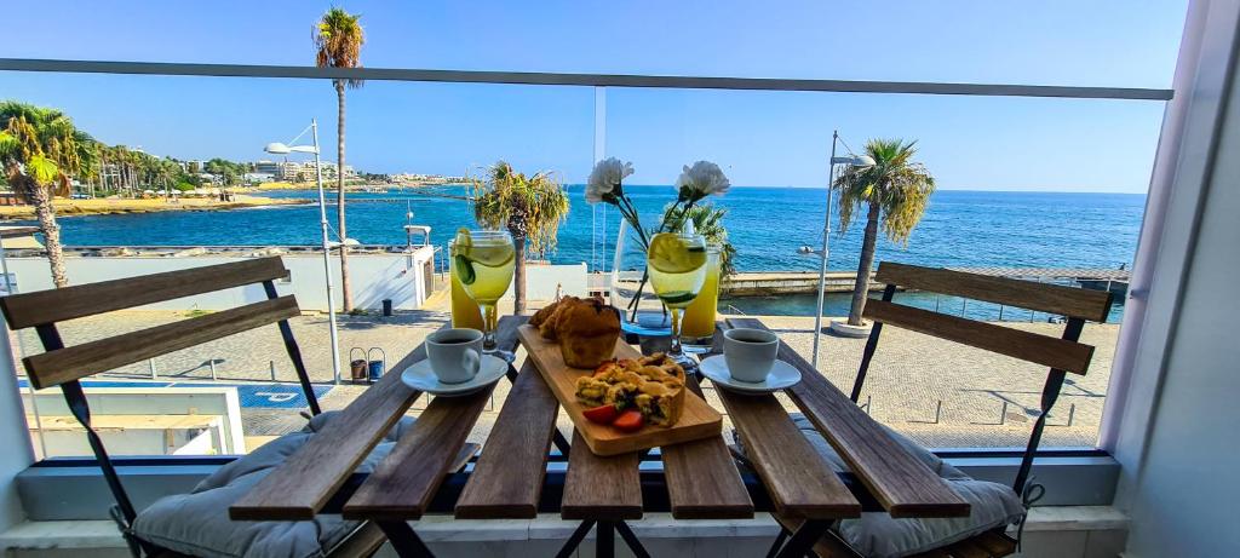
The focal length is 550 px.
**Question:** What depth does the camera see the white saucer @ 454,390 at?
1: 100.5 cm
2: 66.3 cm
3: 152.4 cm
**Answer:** 2

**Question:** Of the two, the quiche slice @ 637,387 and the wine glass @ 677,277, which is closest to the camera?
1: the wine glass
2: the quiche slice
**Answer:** 2

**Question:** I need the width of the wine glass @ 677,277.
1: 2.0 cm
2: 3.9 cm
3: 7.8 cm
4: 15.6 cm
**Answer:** 3

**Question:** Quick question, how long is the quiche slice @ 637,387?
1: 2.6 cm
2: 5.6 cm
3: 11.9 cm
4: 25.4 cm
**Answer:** 3

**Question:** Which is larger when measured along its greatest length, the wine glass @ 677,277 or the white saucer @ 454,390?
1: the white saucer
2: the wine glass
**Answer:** 2

